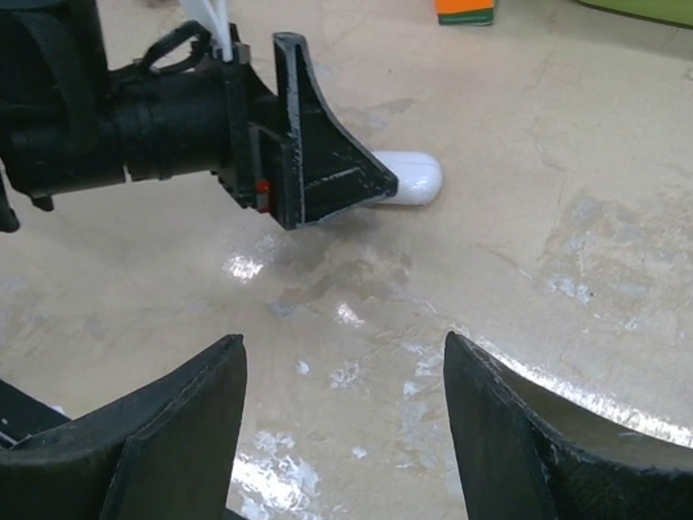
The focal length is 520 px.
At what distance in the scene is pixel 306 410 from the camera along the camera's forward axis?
0.36 metres

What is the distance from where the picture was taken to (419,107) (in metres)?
0.42

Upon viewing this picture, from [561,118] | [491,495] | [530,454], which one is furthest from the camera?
[561,118]

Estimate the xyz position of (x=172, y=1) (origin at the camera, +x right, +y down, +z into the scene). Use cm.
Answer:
(-17.4, -25.8, 52.9)

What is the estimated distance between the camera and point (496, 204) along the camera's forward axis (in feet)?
1.25

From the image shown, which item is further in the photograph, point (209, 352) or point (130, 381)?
point (130, 381)

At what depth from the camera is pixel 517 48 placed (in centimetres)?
42.2

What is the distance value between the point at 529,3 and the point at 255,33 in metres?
0.24

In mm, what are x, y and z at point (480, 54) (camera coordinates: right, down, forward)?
(109, -166, 427)

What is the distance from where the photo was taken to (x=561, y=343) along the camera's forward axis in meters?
0.34

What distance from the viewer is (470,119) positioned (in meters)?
0.41

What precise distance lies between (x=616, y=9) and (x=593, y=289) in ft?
0.74

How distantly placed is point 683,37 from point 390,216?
25.7 centimetres

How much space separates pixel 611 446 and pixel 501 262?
0.31m

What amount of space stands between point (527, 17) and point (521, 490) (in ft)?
1.43

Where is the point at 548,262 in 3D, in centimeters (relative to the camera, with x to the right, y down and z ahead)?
(13.9, 0.2, 35.7)

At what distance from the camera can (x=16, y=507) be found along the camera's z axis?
0.159 feet

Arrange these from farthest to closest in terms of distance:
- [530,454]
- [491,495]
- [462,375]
[462,375] > [491,495] > [530,454]

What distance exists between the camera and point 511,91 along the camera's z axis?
41.0 cm

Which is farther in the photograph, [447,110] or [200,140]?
[447,110]

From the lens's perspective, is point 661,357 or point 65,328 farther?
point 65,328

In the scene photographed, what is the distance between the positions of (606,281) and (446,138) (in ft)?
0.52

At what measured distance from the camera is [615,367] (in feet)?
1.07
